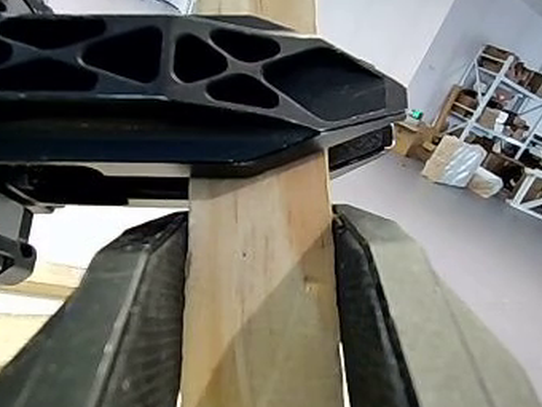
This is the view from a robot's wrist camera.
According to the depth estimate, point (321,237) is 9.5 cm from the camera.
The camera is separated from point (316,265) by 9.3 cm.
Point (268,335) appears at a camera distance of 8.9 cm.
